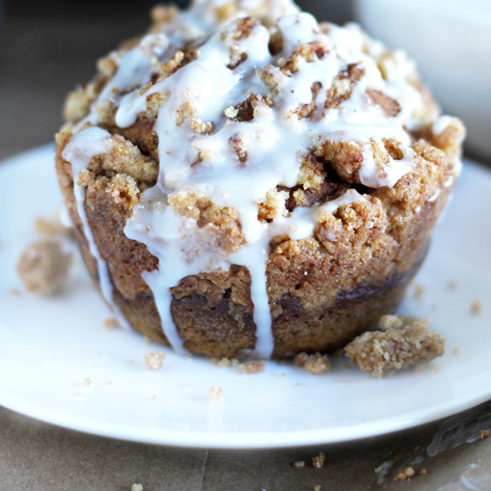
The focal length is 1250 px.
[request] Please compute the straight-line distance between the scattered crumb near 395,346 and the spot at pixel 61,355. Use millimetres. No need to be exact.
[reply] 63 millimetres
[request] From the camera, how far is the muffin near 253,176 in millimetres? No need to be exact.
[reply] 221 millimetres
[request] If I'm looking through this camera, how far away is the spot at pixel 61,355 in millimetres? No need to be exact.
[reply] 238 millimetres
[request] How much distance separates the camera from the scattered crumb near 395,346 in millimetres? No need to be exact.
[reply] 231 millimetres
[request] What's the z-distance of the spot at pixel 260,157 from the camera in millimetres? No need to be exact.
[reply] 223 millimetres
